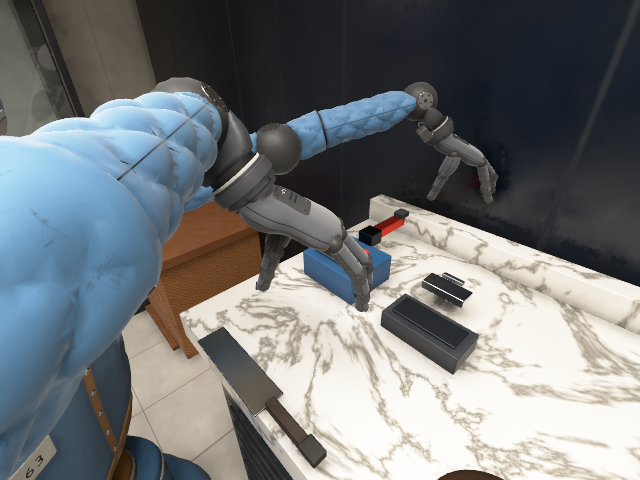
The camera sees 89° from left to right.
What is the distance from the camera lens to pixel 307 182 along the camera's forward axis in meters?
1.240

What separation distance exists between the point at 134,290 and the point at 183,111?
144 mm

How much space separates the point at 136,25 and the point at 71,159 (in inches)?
91.05

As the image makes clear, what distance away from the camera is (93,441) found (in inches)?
18.81

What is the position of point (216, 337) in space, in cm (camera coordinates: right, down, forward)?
(-17.8, 16.7, 56.3)

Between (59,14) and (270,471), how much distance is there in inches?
86.79

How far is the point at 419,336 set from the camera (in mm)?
518

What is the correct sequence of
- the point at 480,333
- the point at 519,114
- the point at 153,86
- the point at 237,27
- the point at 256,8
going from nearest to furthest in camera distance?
the point at 480,333 < the point at 519,114 < the point at 256,8 < the point at 237,27 < the point at 153,86

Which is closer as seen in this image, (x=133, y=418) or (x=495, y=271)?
(x=495, y=271)

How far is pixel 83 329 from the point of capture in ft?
0.313

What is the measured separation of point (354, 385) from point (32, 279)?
0.467 metres

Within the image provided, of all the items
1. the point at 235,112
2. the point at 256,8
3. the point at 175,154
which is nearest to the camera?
the point at 175,154

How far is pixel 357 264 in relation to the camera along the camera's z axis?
13.35 inches

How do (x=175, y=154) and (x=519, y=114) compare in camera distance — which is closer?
(x=175, y=154)

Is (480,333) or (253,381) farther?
(480,333)

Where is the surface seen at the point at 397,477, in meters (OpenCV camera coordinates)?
(0.090, 0.277, 0.382)

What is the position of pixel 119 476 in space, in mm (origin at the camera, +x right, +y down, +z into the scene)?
(-381, 449, 622)

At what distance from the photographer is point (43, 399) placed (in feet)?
0.290

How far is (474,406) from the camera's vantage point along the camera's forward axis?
454mm

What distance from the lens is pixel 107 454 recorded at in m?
0.522

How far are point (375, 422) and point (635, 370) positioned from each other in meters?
0.412

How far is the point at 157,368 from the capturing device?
1436 millimetres

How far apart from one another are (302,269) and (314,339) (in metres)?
0.203
